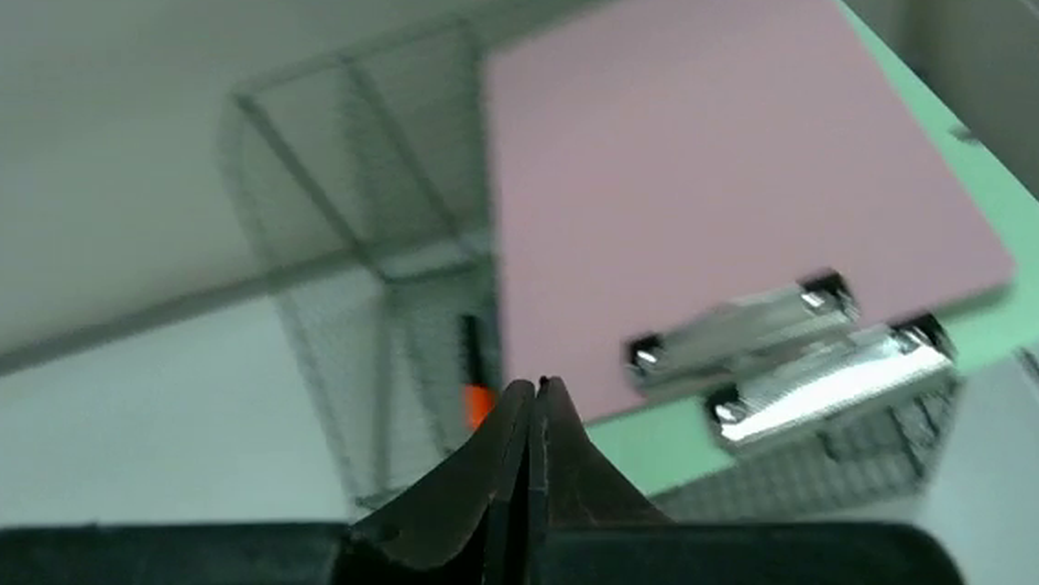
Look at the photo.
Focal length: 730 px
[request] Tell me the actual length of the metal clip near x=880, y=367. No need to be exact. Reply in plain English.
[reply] The object referred to as the metal clip near x=880, y=367 is roughly 95 mm long.
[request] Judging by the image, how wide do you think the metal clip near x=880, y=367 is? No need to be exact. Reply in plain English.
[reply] In reality, the metal clip near x=880, y=367 is 31 mm wide.
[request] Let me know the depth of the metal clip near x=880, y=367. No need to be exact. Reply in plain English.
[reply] From where the picture was taken, the metal clip near x=880, y=367 is about 277 mm away.
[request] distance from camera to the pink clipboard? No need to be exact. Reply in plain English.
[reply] From the lens, the pink clipboard is about 379 mm away.
